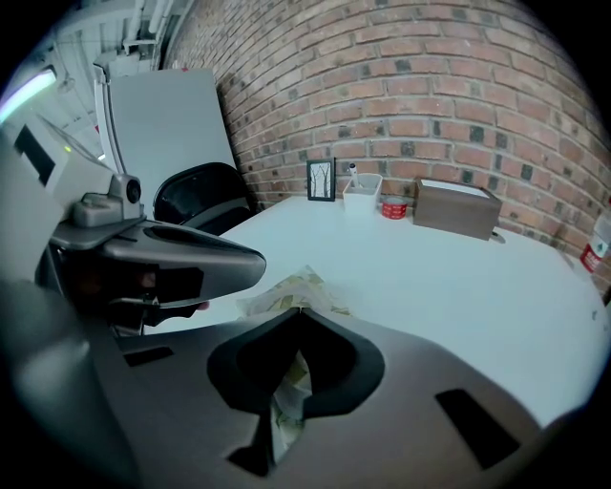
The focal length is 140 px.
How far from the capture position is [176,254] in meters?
0.06

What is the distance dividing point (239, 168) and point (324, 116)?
1.985ft

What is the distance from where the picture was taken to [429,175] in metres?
0.30

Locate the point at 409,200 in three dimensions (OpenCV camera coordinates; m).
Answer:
(0.322, -0.123, 0.373)

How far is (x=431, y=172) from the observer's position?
0.968ft

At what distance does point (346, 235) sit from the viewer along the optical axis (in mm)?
318

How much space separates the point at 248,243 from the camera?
37.2cm

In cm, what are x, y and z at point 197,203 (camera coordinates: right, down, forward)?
(-45.2, -15.6, 52.1)

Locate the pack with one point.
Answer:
[292,290]

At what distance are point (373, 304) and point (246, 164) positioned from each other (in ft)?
2.79

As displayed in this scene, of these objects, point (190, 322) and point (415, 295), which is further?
point (190, 322)

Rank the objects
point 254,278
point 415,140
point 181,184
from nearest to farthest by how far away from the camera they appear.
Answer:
1. point 254,278
2. point 415,140
3. point 181,184

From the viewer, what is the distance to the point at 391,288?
0.19m

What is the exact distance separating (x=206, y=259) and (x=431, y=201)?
15.21 inches

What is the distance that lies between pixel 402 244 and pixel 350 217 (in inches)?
6.37

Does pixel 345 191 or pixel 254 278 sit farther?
pixel 345 191

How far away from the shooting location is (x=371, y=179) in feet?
1.31

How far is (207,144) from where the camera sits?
518 millimetres
